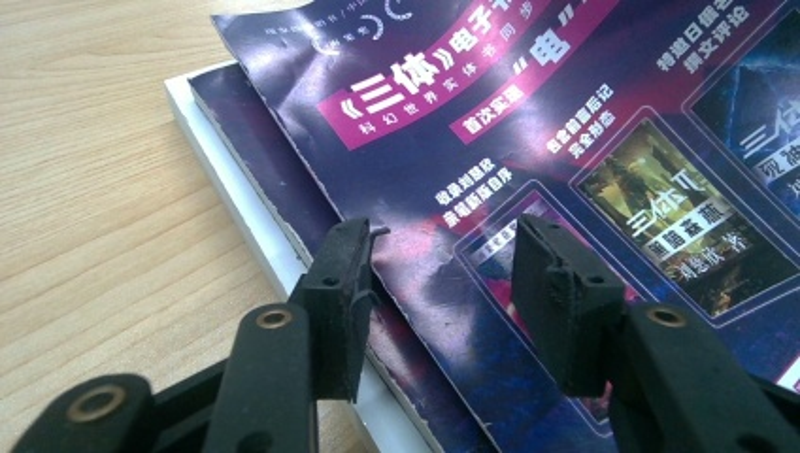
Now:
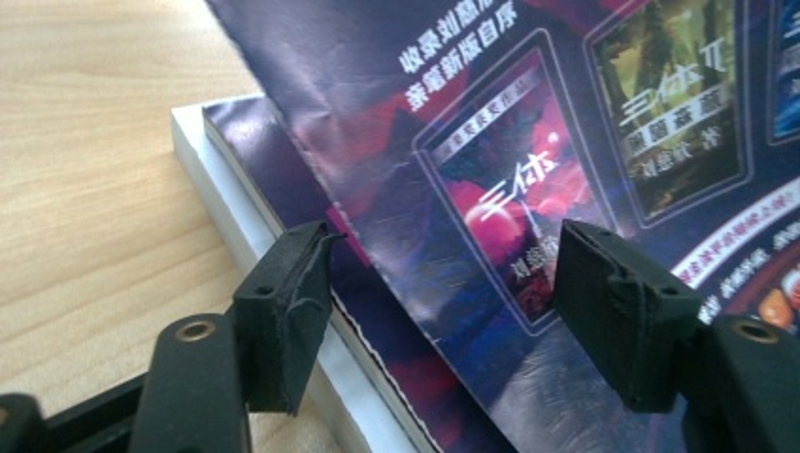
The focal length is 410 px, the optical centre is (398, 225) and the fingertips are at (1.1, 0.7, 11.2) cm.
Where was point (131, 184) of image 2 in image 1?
[137, 153]
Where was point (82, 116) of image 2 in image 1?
[92, 94]
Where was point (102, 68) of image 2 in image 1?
[108, 48]
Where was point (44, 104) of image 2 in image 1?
[58, 87]
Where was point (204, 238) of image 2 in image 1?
[204, 198]
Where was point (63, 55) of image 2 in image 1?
[73, 40]
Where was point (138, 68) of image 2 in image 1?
[141, 44]
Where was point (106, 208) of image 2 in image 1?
[115, 177]
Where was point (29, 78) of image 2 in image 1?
[44, 65]
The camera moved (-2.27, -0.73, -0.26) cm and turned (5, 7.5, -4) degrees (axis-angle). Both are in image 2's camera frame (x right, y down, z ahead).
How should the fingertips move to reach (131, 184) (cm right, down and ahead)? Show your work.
Match in image 1: (137, 153)
Lens distortion: small
Corrected for the turn = (137, 153) rotated by (-5, -7.5, 4) degrees = (64, 163)
Shift in x = 64 - 131 = -67 px
Pixels from centre = 64 - 398 = -334 px
Depth = (focal length · move right - pixels from centre · move ahead) / shift = (410 · (-2.27) - (-334) · (-0.26)) / (-67) = (-930.7 - 86.84) / (-67) = -1017.54 / (-67) = 15.2 cm
Right of the camera = (x - centre x) · depth / focal length = (131 - 398) · 15.2 / 410 = -9.9 cm
Down from the camera = (y - centre y) · depth / focal length = (184 - 225) · 15.2 / 410 = -1.5 cm
Offset = (right, down, depth) - fingertips = (-9.9, -1.5, 15.2) - (1.1, 0.7, 11.2) = (-11.0, -2.2, 4.0) cm
Between the fingers? no
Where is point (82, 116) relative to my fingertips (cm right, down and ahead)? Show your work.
Match in image 1: (92, 94)
Lens distortion: small
Corrected for the turn = (92, 94) rotated by (-5, -7.5, 4) degrees = (20, 95)
Shift in x = 20 - 82 = -62 px
Pixels from centre = 20 - 398 = -378 px
Depth = (focal length · move right - pixels from centre · move ahead) / shift = (410 · (-2.27) - (-378) · (-0.26)) / (-62) = (-930.7 - 98.28) / (-62) = -1028.98 / (-62) = 16.6 cm
Right of the camera ≈ -13.0 cm
Down from the camera ≈ -4.5 cm
Offset = (right, down, depth) - fingertips = (-13.0, -4.5, 16.6) - (1.1, 0.7, 11.2) = (-14.1, -5.2, 5.4) cm
Between the fingers? no
